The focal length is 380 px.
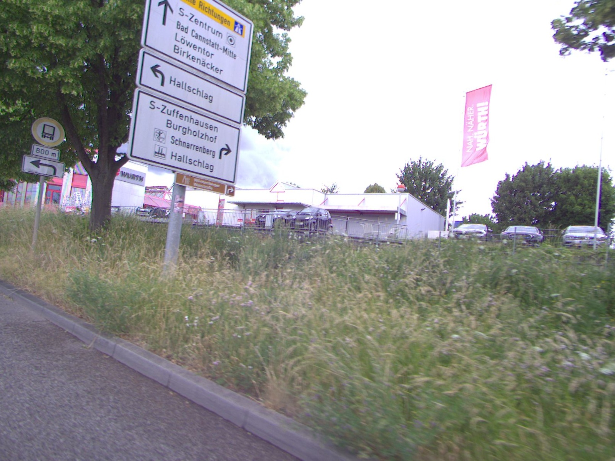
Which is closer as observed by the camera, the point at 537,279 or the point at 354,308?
the point at 354,308

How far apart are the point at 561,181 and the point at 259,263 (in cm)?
5218

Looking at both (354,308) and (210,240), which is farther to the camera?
(210,240)

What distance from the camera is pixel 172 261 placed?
15.6ft

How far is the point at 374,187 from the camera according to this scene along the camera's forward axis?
205 feet

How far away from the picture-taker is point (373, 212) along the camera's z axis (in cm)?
4233

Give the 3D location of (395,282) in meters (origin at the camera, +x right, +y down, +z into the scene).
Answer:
(1.45, 0.82, 6.23)

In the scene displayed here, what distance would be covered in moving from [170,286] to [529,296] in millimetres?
5452

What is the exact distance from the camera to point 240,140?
7.34 m

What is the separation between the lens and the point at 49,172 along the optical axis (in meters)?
8.26

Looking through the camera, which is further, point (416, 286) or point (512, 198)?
point (512, 198)

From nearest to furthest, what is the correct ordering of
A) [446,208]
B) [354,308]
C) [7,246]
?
1. [354,308]
2. [7,246]
3. [446,208]

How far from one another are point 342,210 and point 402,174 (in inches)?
769

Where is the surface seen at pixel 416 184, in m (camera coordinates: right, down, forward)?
(15.98, -6.54, 55.85)

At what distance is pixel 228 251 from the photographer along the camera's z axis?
8.94 metres

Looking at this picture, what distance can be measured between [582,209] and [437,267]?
4857 centimetres

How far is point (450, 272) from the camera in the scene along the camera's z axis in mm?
6569

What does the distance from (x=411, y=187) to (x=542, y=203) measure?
1762 cm

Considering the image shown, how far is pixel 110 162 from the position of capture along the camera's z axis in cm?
1033

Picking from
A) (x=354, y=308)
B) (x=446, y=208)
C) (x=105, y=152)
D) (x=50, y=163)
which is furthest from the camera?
(x=446, y=208)

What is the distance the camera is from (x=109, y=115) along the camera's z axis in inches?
409

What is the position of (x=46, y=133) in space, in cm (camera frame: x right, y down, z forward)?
(-561, -200, 822)

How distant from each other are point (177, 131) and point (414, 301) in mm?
4714
